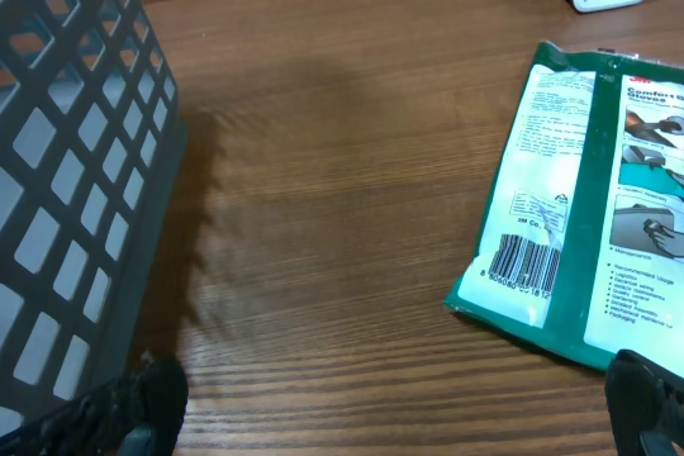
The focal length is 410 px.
You point straight at the basket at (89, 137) after moving 0.16 m to the left and 0.02 m up.
The Euclidean distance from the gripper fingertips to the large green packet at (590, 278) is 0.17 m.
The forward offset of the basket from the gripper's fingertips along the gripper's axis is 0.13 m.
